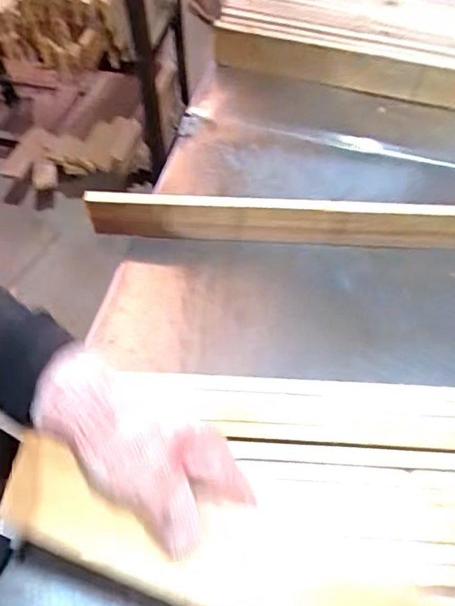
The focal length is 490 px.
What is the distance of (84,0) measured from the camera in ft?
3.81

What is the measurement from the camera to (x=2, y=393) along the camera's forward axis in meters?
0.31

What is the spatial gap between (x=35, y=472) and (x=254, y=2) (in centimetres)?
79.2

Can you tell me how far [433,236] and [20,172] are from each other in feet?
4.88

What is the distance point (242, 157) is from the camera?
71.9 cm

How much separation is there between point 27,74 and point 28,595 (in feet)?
6.30

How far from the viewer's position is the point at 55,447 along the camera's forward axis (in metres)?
0.30

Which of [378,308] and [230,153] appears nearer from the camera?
[378,308]

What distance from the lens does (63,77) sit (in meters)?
1.85

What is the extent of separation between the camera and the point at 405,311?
0.59 m

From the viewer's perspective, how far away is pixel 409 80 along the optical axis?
76.5 centimetres

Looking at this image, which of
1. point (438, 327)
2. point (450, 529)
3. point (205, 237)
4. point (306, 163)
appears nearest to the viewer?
point (450, 529)

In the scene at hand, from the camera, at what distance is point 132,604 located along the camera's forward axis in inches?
16.56

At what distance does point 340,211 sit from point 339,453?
0.950 ft

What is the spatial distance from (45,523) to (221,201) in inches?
16.17

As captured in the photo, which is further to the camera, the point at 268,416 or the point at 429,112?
the point at 429,112

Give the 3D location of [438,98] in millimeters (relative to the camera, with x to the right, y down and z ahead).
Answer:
(313, -301, 765)

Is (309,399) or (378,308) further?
(378,308)

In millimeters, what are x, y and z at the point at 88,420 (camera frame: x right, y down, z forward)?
(-79, 67, 273)

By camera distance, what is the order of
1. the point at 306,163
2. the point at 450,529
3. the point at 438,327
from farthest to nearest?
the point at 306,163 > the point at 438,327 > the point at 450,529

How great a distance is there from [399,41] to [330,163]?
231 millimetres

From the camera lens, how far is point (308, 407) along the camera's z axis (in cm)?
45.8

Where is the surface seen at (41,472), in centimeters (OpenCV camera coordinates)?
(-11.6, 10.6, 30.0)
